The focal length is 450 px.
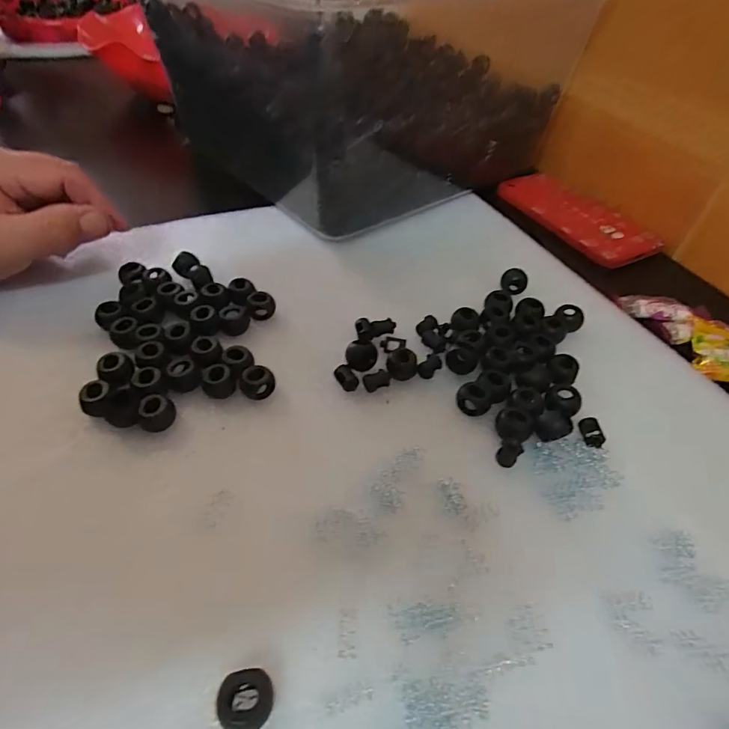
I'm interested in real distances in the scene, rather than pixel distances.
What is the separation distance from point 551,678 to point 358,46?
1.744ft

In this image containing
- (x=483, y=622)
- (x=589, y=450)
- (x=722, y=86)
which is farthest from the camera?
(x=722, y=86)

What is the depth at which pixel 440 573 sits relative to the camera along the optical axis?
0.178 m

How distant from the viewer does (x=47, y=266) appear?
300 millimetres

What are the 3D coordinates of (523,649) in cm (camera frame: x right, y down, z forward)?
(5.7, 10.2, 16.1)

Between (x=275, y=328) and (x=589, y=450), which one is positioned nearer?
(x=589, y=450)

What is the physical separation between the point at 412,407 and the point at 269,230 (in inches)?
7.59

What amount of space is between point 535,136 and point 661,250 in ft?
0.471

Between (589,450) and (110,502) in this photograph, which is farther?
(589,450)

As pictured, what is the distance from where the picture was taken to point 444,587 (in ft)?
0.573

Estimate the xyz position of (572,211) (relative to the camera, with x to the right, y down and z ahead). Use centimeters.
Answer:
(18.2, -13.4, 39.4)

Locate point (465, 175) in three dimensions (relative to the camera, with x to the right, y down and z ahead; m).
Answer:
(0.091, -0.169, 0.403)

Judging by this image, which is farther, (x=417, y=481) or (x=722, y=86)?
(x=722, y=86)

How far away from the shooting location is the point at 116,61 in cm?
48.2

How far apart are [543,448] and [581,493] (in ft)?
0.084

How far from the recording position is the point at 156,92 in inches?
19.43

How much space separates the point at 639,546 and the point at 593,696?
65mm

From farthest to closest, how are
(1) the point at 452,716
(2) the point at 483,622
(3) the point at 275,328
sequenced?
1. (3) the point at 275,328
2. (2) the point at 483,622
3. (1) the point at 452,716

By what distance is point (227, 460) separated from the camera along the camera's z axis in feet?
0.692

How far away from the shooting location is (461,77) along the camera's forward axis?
1.407 feet

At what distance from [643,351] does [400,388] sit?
16.0 cm

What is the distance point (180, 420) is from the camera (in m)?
0.221

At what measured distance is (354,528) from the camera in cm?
18.8
